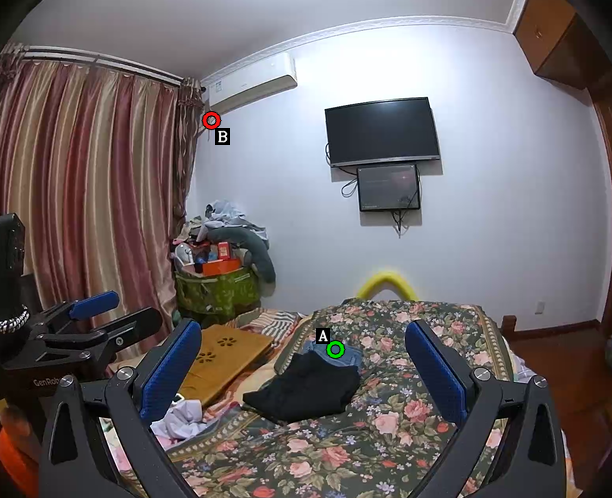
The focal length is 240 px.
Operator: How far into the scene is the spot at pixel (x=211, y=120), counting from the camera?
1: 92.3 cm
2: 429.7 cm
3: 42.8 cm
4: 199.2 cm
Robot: 4
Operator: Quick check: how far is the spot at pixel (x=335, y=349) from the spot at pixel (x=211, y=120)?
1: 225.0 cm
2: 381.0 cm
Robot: 1
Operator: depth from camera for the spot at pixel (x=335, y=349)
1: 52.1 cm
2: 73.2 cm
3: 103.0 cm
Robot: 2
